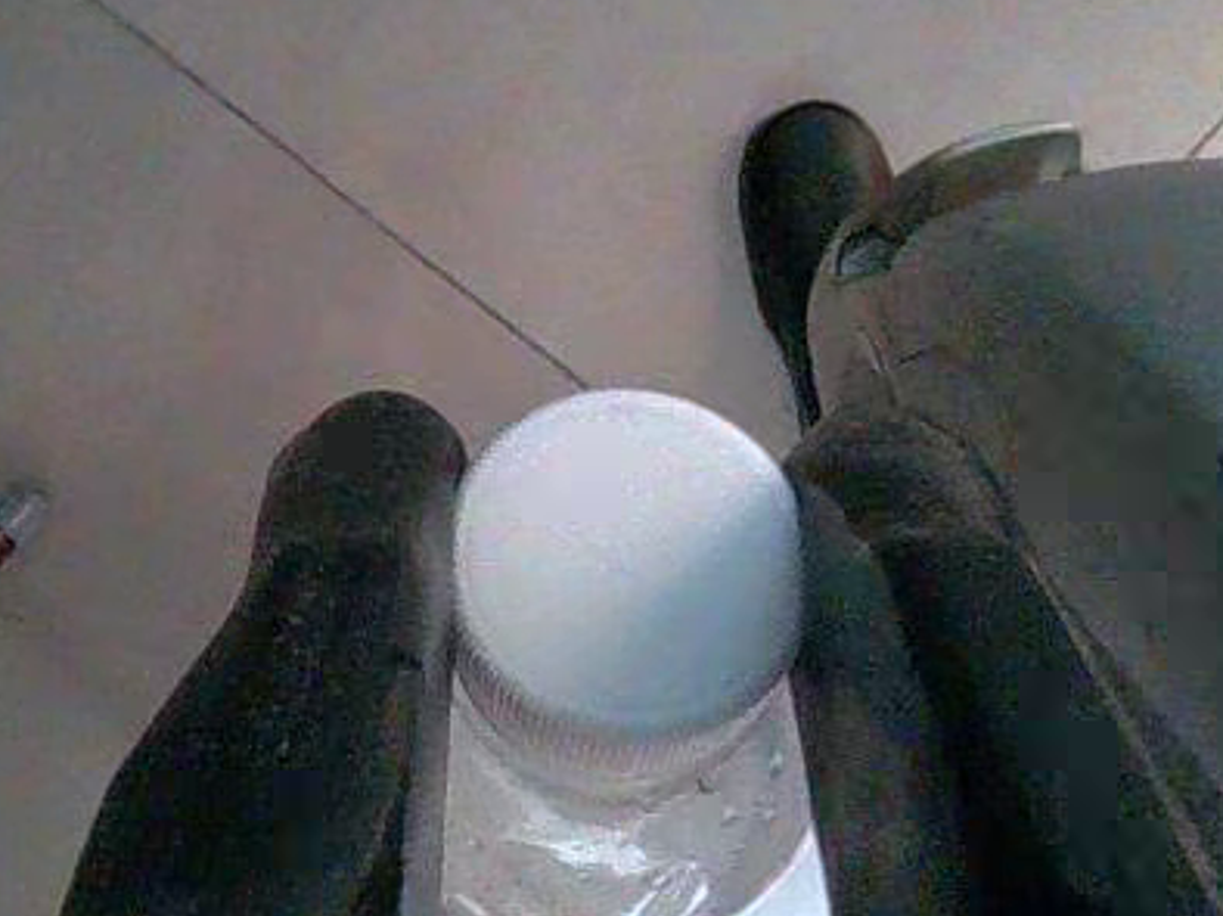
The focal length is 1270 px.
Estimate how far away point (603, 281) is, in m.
0.632
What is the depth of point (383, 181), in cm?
63.4
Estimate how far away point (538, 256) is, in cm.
63.3
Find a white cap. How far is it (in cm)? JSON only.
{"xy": [628, 523], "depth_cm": 9.3}
